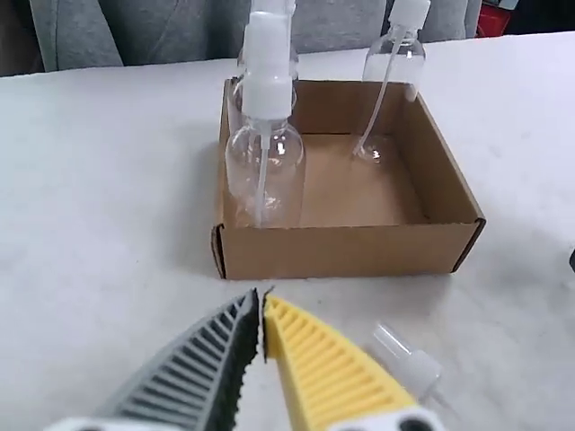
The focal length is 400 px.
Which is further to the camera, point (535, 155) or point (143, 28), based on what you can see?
point (143, 28)

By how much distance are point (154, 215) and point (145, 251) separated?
35 millimetres

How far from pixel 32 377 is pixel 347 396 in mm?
221

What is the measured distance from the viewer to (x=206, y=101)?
0.415 m

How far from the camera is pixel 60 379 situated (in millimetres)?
232

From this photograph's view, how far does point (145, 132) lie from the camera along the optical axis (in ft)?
1.252

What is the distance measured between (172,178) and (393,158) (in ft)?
0.635

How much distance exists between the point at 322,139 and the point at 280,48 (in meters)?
0.206

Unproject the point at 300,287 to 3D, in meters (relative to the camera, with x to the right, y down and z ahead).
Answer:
(0.008, 0.048, 0.272)

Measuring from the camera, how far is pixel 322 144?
37.9cm

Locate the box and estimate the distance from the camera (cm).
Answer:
(359, 252), 26.2 cm

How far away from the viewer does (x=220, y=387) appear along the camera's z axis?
9.0 cm

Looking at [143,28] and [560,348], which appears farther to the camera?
[143,28]

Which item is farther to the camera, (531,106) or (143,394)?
(531,106)

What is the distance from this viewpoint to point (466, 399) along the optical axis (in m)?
0.226

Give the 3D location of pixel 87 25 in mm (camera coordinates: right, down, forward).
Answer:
(-221, -208, 446)

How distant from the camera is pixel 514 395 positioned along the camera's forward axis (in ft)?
0.750

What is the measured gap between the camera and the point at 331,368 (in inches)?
3.85
